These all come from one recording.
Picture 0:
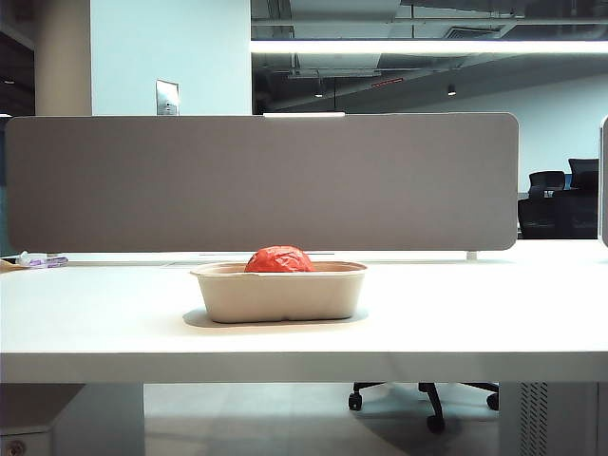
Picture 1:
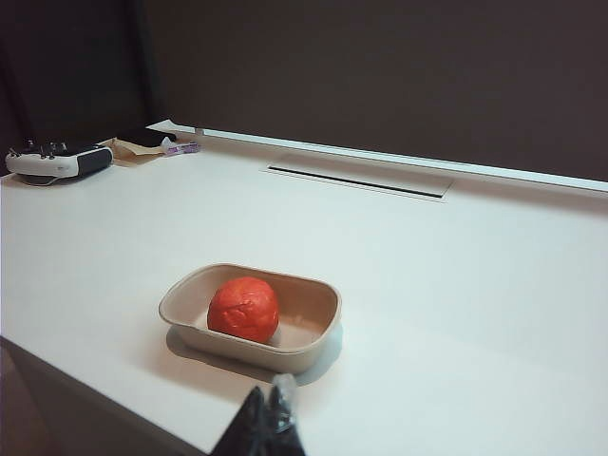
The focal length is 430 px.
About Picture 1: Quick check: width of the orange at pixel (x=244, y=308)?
2.7 inches
